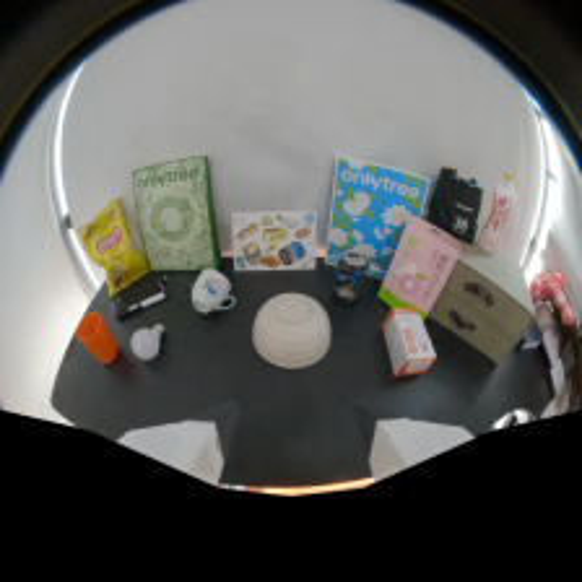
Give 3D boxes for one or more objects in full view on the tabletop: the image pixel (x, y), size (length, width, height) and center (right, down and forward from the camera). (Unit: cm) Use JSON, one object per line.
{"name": "white light bulb", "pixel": [146, 344], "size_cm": [7.6, 4.5, 5.7], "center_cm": [-25.4, 9.7, 35.0]}
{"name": "orange and white box", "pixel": [411, 349], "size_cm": [11.6, 6.9, 6.0], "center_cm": [20.9, 9.8, 36.9]}
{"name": "white bowl", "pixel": [289, 331], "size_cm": [12.6, 10.2, 7.4], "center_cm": [-0.1, 7.1, 37.9]}

